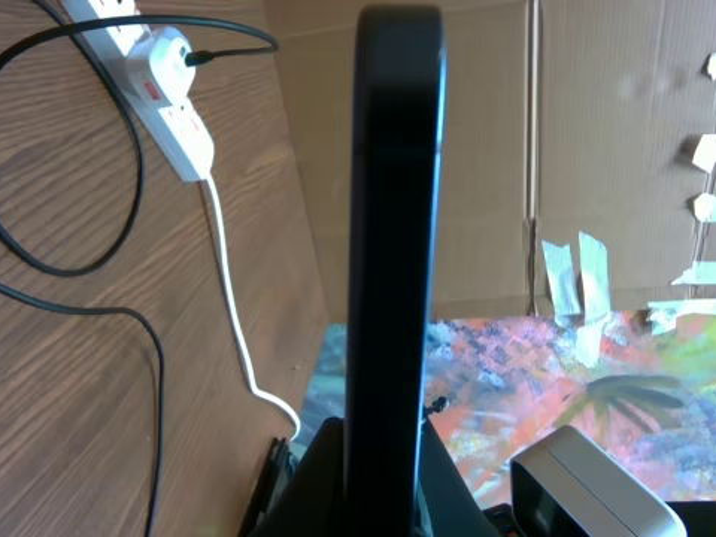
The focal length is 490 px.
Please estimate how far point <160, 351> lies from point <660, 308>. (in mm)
I get 973 millimeters.
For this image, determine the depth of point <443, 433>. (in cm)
Looks like 124.3 centimeters.
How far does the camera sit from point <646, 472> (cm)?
Depth: 121.1 centimeters.
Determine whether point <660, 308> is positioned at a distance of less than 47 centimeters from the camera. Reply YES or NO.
NO
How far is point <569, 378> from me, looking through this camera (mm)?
The depth is 1108 millimeters.
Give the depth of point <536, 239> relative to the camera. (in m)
Somewhere near 0.951 meters.
